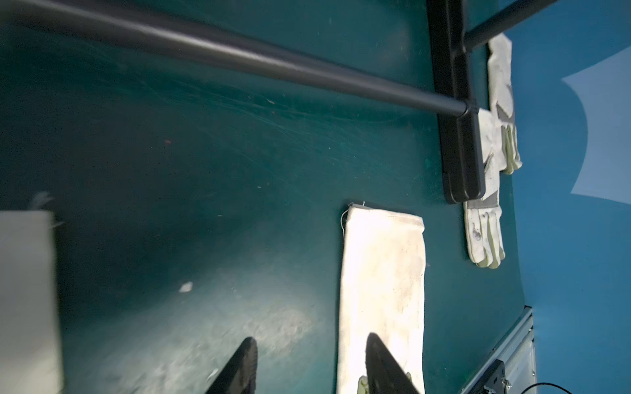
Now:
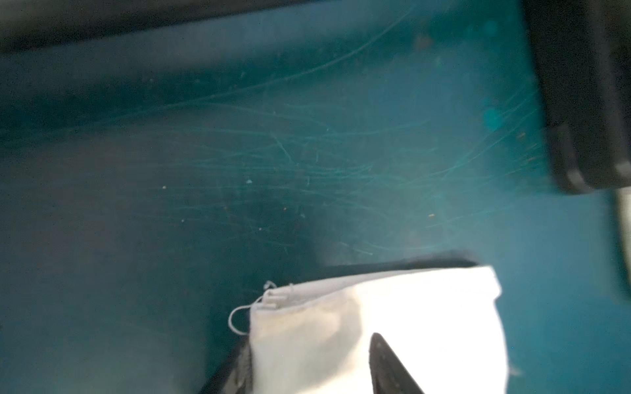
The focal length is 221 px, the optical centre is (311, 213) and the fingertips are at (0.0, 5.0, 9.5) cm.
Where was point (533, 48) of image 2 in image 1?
[440, 144]
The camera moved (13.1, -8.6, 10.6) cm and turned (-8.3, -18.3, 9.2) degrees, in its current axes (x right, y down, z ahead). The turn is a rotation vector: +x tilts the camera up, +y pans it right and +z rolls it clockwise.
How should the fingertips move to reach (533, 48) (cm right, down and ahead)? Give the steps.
Same point in image 1: (440, 144)
Lens distortion: small
Without the rotation = (440, 144) rotated by (8.3, 18.3, -9.2) degrees = (556, 43)
Disparity in x = 556 − 533 = 23 px
Pixels from centre = 556 − 311 = 245 px
Depth = (focal length × move right − pixels from centre × move ahead) ÷ disparity = (221 × 13.1 − 245 × 10.6) ÷ 23 = (2895.1 − 2597) ÷ 23 = 298.1 ÷ 23 = 13.0 cm
Right of the camera ≈ 13.0 cm
Down from the camera ≈ -9.1 cm
From the fingertips = (right, down, depth) − fingertips = (13.0, -9.1, 13.0) − (0.0, 5.0, 9.5) = (13.0, -14.1, 3.5) cm
Is that point where the fingertips would close? no
